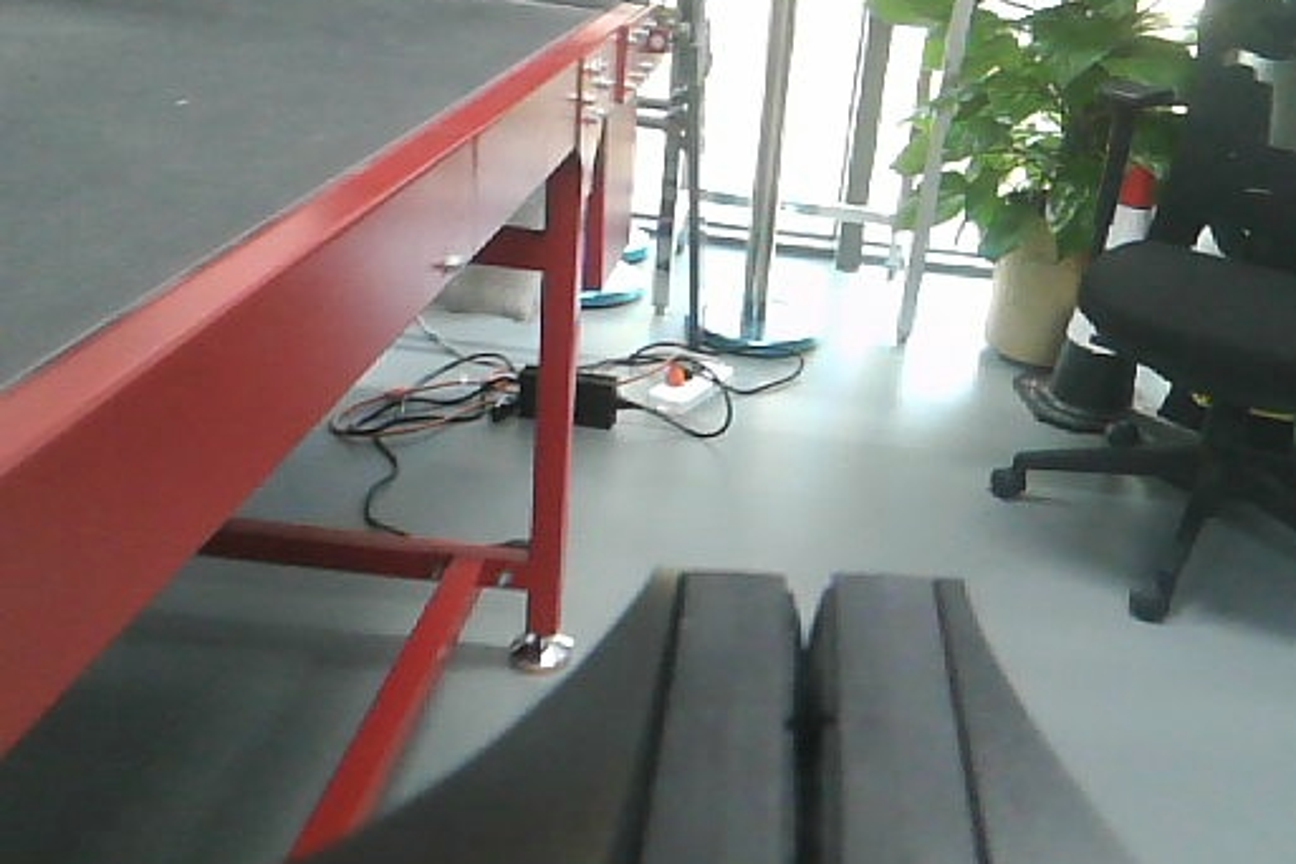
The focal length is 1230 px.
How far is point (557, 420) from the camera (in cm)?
144.3
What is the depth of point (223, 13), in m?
1.197
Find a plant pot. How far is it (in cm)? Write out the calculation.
Position in the image: (1037, 284)
Edges: (1021, 363), (1044, 234)
Size in the image = √((1044 − 1021)² + (363 − 234)²) = 131 px
Real size ≈ 29.3 cm
Depth = focal length × real size ÷ size in the image = 1230 × 29.3 ÷ 131 = 275.1 cm
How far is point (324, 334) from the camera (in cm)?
63.0
